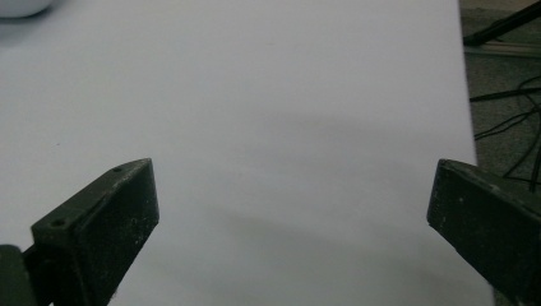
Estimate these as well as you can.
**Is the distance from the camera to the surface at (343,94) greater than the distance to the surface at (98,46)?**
nope

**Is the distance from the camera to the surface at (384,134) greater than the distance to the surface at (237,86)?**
nope

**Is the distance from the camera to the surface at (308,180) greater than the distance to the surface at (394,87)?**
nope

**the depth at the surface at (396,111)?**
roughly 0.149 m

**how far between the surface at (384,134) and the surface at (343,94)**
roughly 0.034 m

